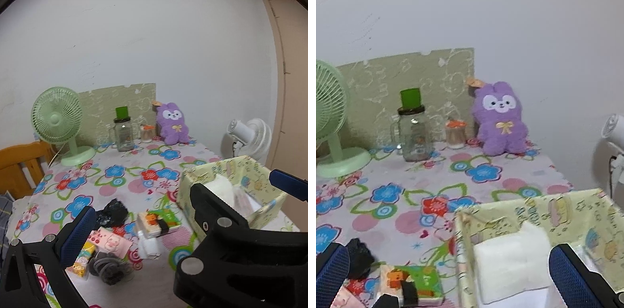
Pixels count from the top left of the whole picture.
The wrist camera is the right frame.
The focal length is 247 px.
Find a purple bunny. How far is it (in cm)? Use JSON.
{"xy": [500, 120], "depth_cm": 62.1}
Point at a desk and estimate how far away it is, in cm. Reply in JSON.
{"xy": [386, 206], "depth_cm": 47.4}
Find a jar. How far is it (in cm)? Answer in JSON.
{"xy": [412, 138], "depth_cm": 62.2}
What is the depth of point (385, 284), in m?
0.260
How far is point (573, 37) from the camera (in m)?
0.620
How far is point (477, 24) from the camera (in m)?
0.613
